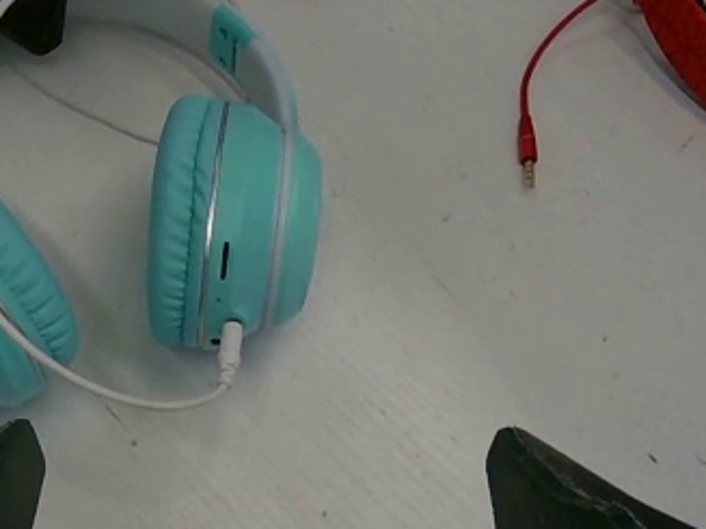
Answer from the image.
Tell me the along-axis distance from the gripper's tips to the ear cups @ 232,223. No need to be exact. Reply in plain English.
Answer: The gripper's remaining advance to be level with the ear cups @ 232,223 is 0.11 m.
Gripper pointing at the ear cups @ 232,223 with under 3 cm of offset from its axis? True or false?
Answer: False.
